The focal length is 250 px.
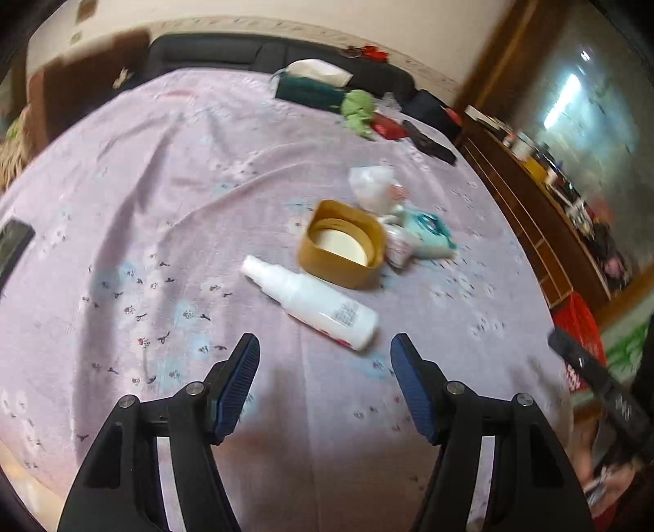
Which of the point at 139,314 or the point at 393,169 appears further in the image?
the point at 393,169

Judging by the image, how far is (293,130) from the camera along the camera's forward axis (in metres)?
0.349

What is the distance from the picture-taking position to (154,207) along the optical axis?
0.185 meters

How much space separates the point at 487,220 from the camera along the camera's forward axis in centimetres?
39.3

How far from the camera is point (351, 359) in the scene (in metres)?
0.169

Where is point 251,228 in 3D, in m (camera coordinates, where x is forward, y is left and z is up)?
(0.209, 0.064, 0.038)

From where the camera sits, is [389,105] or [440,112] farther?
[389,105]

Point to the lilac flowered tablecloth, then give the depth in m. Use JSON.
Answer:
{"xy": [163, 204], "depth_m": 0.192}

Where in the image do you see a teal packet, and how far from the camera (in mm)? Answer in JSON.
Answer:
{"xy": [429, 233], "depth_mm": 252}

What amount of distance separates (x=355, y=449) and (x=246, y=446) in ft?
0.221

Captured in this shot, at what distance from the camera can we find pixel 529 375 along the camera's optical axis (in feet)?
0.692

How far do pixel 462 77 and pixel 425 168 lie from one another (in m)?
1.688

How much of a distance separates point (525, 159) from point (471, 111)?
0.504m

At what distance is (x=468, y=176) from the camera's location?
19.30 inches

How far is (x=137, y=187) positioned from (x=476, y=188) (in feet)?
1.970

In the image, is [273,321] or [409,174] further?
[409,174]

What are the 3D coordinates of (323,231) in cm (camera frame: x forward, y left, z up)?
(22.6, 0.2, 3.7)

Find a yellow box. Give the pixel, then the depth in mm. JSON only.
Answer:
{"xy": [343, 243], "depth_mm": 230}

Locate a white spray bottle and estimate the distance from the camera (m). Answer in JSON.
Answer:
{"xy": [314, 303], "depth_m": 0.158}

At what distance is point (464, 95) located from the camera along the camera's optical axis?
112.4 cm

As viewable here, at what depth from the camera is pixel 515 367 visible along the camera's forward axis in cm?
21.1
